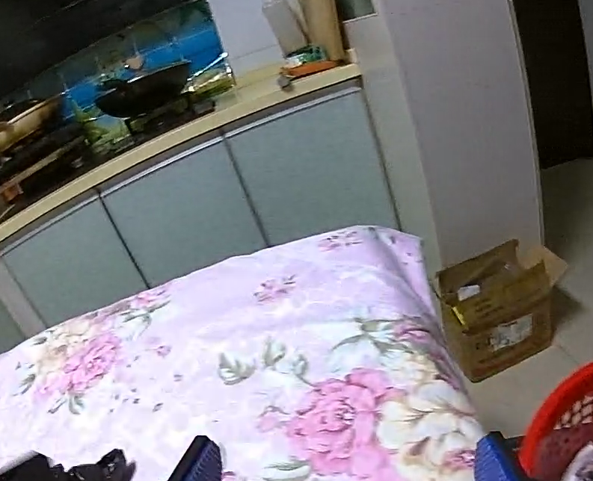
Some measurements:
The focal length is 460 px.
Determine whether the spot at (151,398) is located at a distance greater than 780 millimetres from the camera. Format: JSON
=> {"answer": false}
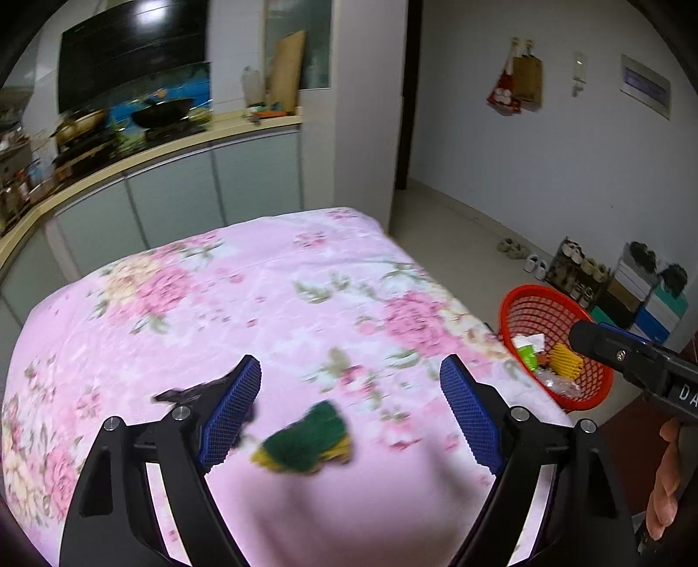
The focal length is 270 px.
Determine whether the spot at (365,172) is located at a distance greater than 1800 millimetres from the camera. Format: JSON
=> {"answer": false}
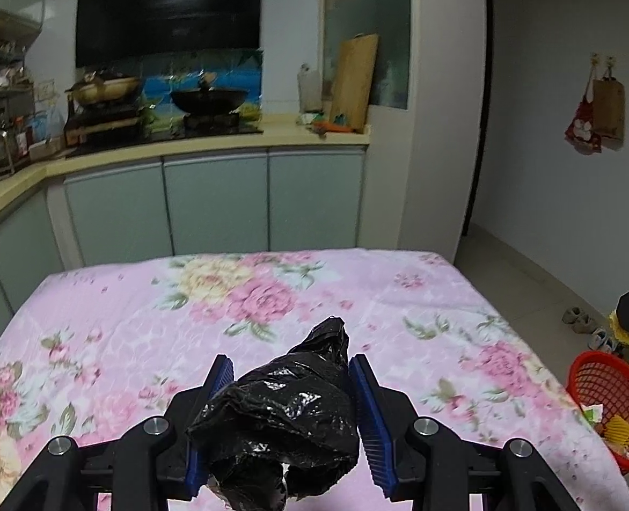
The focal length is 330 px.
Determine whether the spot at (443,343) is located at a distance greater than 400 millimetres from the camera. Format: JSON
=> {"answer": false}
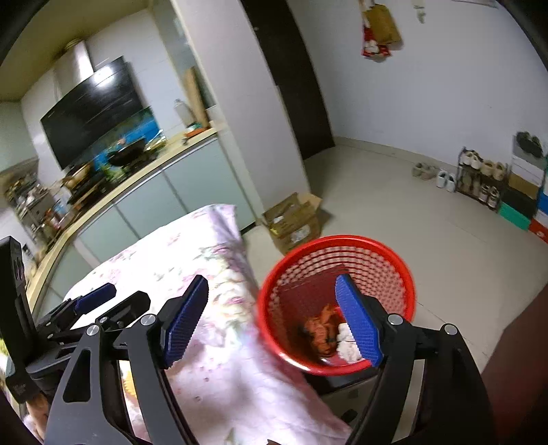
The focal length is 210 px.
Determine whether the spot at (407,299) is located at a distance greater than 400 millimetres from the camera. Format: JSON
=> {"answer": false}
